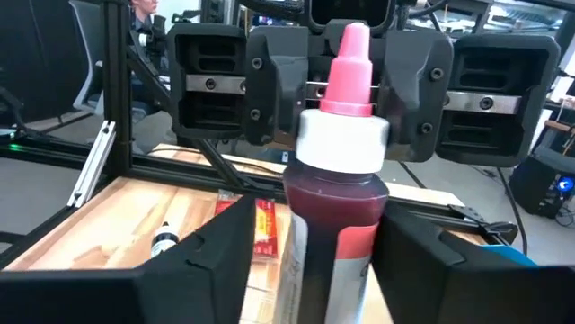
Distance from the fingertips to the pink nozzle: 4.9 cm.
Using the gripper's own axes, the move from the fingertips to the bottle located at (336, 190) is 0.2 cm right, 2.2 cm up and 2.9 cm back.
